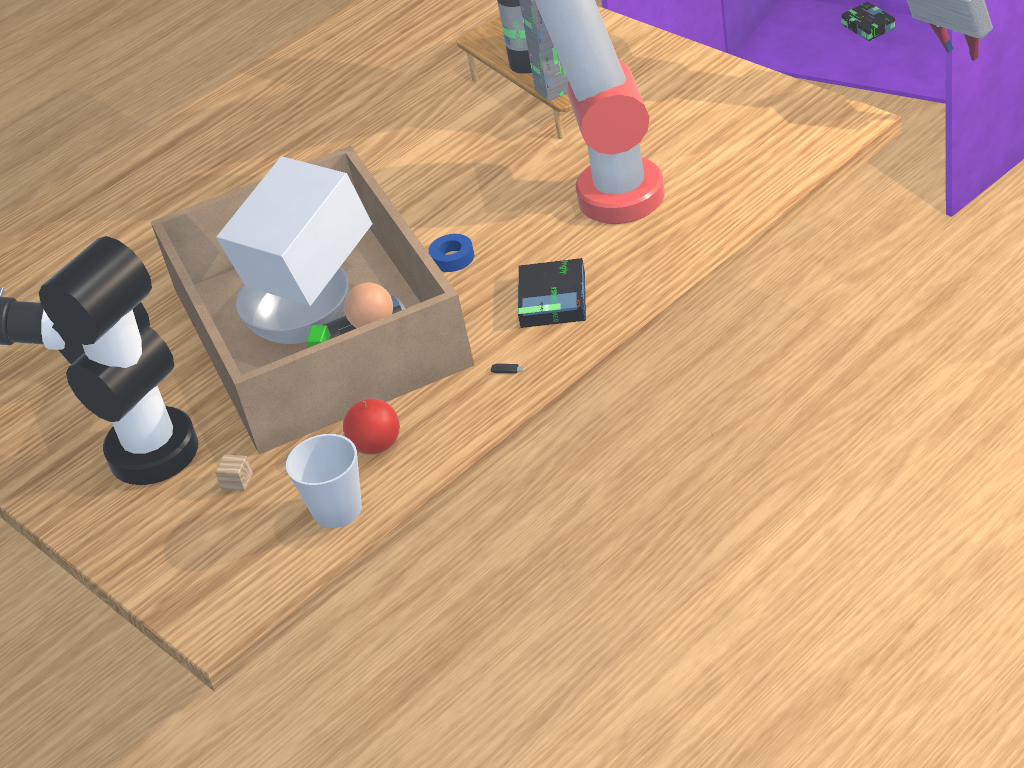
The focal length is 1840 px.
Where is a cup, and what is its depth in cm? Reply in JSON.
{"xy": [327, 478], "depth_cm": 222.8}
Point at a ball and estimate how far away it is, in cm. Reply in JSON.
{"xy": [367, 304], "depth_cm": 232.0}
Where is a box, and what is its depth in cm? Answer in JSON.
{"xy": [551, 293], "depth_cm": 242.6}
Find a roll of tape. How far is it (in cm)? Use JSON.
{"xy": [449, 246], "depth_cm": 256.5}
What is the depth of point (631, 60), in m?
2.86
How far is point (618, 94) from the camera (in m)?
2.43
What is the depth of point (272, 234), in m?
2.35
